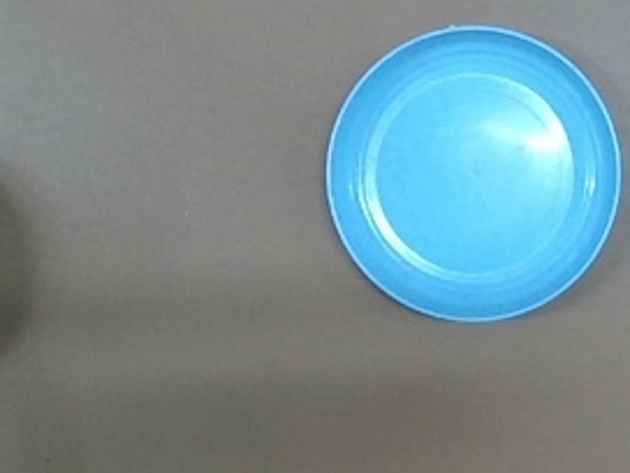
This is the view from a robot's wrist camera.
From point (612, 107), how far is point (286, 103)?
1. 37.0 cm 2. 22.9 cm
2
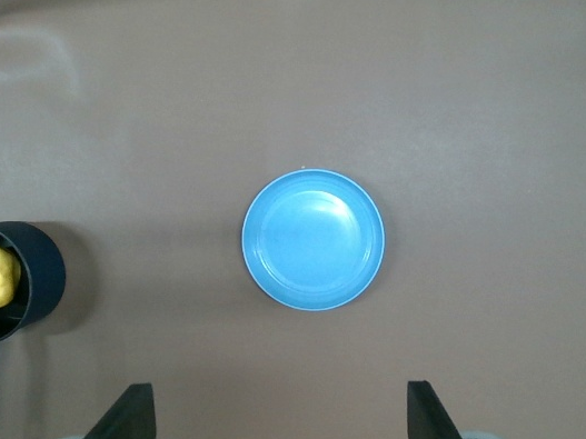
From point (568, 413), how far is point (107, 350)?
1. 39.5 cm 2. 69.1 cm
2
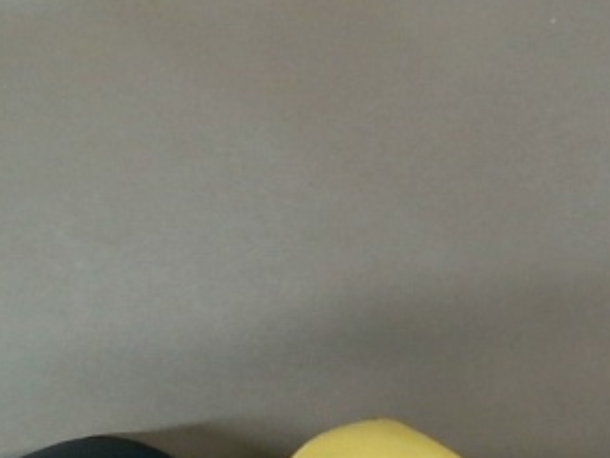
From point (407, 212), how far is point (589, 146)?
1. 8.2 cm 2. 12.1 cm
1
